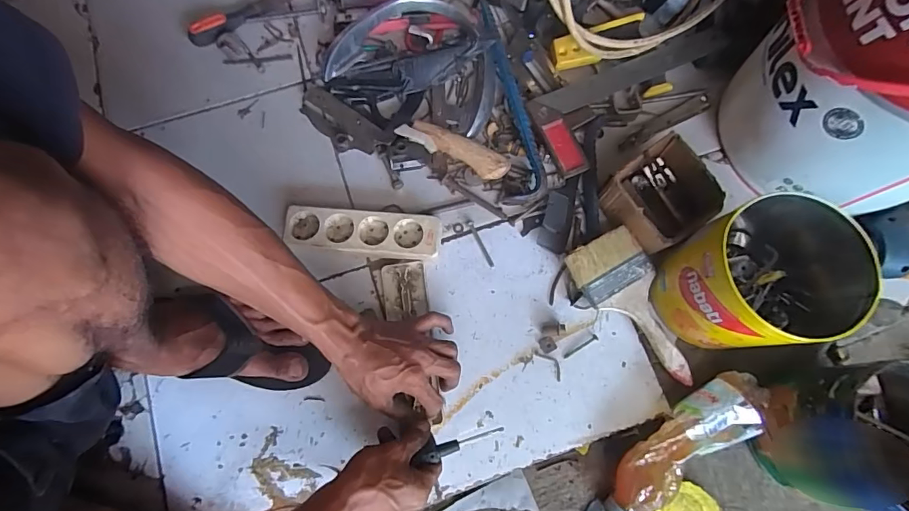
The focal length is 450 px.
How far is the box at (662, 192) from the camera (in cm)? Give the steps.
Opposite edges: (614, 226), (699, 157)
Actual size across the line of sight ≈ 13.9 cm
Size in the image = √((699 - 614)² + (226 - 157)²) = 109 px
Distance from the camera = focal length · actual size / size in the image = 450 · 13.9 / 109 = 57.4 cm
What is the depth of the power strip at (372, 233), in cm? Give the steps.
Opposite edges: (284, 227), (440, 239)
Actual size across the line of sight ≈ 20.4 cm
Size in the image = √((440 - 284)² + (239 - 227)²) = 156 px
Distance from the camera = focal length · actual size / size in the image = 450 · 20.4 / 156 = 58.8 cm
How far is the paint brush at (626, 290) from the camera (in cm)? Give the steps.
Opposite edges: (623, 226), (681, 383)
Actual size across the line of sight ≈ 20.7 cm
Size in the image = √((681 - 623)² + (383 - 226)²) = 167 px
Distance from the camera = focal length · actual size / size in the image = 450 · 20.7 / 167 = 55.8 cm
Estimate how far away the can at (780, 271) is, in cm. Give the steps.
Opposite edges: (649, 288), (881, 273)
Actual size across the line of sight ≈ 26.4 cm
Size in the image = √((881 - 649)² + (288 - 273)²) = 232 px
Distance from the camera = focal length · actual size / size in the image = 450 · 26.4 / 232 = 51.2 cm
